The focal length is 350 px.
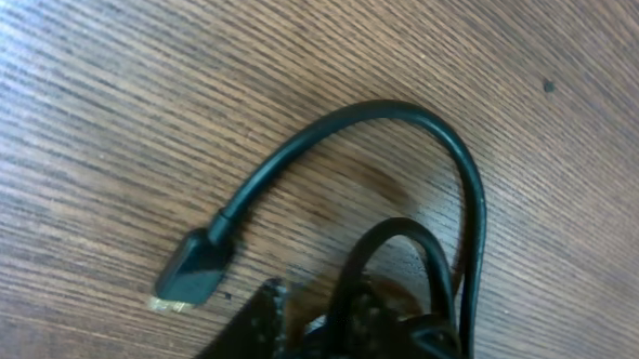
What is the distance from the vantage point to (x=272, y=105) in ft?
0.33

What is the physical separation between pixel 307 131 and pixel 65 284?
0.08m

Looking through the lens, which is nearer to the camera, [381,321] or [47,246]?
[381,321]

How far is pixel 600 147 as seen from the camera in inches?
5.48

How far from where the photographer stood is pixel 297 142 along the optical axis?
0.10 metres

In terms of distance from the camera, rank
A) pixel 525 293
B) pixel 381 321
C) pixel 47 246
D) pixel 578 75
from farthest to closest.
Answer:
pixel 525 293
pixel 578 75
pixel 47 246
pixel 381 321

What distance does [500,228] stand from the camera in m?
0.14

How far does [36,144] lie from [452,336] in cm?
13.5

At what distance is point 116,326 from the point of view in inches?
4.08

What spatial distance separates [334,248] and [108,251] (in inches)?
2.62

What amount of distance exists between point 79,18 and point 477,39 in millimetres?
112

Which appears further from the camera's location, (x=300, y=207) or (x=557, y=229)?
(x=557, y=229)

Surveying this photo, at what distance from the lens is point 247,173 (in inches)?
4.05

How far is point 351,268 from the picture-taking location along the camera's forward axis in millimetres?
106

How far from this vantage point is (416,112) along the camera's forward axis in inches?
4.32

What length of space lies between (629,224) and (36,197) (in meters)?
0.22

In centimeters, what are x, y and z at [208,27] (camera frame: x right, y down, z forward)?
(-2.9, -4.0, 9.0)

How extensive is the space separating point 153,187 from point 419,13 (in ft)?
0.30

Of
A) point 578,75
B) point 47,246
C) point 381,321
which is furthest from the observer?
point 578,75

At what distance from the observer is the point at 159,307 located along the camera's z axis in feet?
0.35

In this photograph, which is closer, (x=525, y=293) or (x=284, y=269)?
(x=284, y=269)

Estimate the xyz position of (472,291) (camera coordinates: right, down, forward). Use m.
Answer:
(0.059, 0.043, 0.135)

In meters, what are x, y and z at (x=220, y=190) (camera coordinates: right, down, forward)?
(-0.029, 0.003, 0.102)
